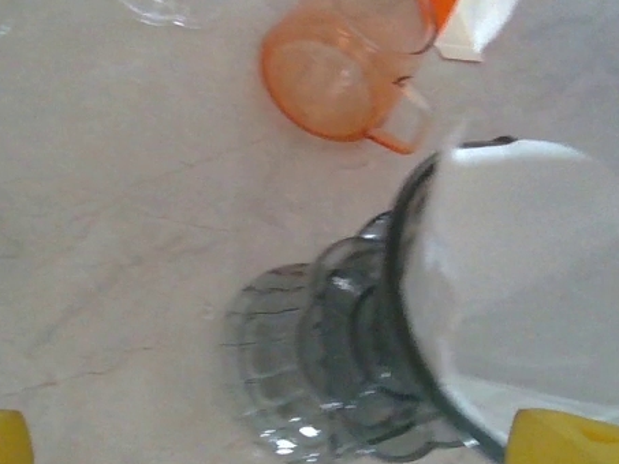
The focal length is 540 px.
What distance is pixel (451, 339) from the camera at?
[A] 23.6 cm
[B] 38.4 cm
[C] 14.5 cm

[C]

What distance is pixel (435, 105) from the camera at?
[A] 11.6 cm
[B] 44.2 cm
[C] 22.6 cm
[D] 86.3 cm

[B]

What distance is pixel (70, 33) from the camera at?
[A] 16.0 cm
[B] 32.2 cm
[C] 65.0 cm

[B]

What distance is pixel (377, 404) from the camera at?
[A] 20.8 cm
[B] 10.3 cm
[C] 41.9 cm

[A]

